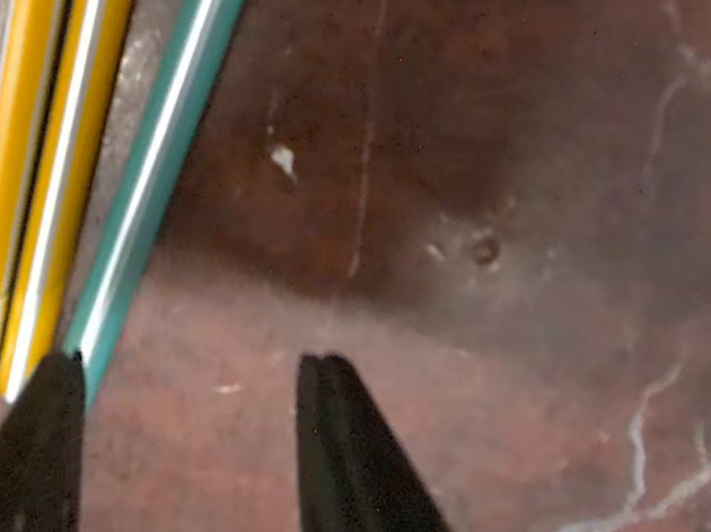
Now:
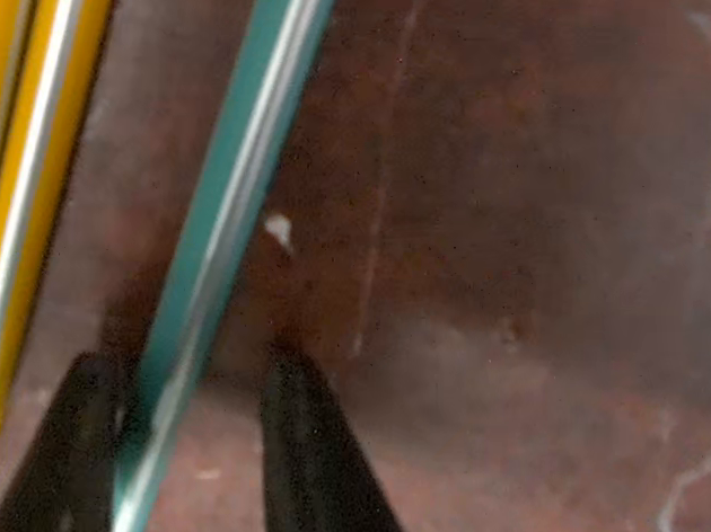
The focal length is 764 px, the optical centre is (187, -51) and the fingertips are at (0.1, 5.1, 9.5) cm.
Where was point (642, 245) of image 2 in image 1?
[598, 170]
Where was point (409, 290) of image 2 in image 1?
[397, 213]
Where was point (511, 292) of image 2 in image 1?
[486, 214]
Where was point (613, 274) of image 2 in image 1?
[574, 197]
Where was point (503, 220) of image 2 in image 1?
[475, 149]
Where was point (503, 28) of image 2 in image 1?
out of view
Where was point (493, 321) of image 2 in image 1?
[471, 242]
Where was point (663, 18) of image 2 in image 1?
out of view
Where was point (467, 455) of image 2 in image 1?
[455, 368]
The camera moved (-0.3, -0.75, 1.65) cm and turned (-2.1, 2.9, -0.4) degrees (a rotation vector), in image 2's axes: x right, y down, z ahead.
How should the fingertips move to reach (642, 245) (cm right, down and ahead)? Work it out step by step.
Same point in image 1: (598, 170)
Lens distortion: small
Corrected for the turn = (598, 170) rotated by (2.1, -2.9, 0.4) degrees = (544, 137)
Disparity in y = 137 - 245 = -108 px
Pixels from centre = 137 - (-51) = 188 px
Depth = (focal length × move down - pixels from centre × move ahead) / disparity = (764 × (-0.75) - 188 × 1.65) / (-108) = (-573 - 310.2) / (-108) = -883.2 / (-108) = 8.2 cm
Right of the camera ≈ 4.9 cm
Down from the camera ≈ 3.0 cm
From the fingertips = (right, down, depth) - fingertips = (4.9, 3.0, 8.2) - (0.1, 5.1, 9.5) = (4.8, -2.1, -1.3) cm
Between the fingers? no
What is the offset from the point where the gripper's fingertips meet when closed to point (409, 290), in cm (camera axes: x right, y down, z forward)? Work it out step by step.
Same point in image 1: (397, 213)
Lens distortion: small
Corrected for the turn = (397, 213) rotated by (2.1, -2.9, 0.4) degrees = (352, 180)
Disparity in y = 180 - 290 = -110 px
Pixels from centre = 180 - (-51) = 231 px
Depth = (focal length × move down - pixels from centre × move ahead) / disparity = (764 × (-0.75) - 231 × 1.65) / (-110) = (-573 - 381.15) / (-110) = -954.15 / (-110) = 8.7 cm
Right of the camera ≈ 2.5 cm
Down from the camera ≈ 3.6 cm
From the fingertips = (right, down, depth) - fingertips = (2.5, 3.6, 8.7) - (0.1, 5.1, 9.5) = (2.4, -1.5, -0.8) cm
Between the fingers? maybe
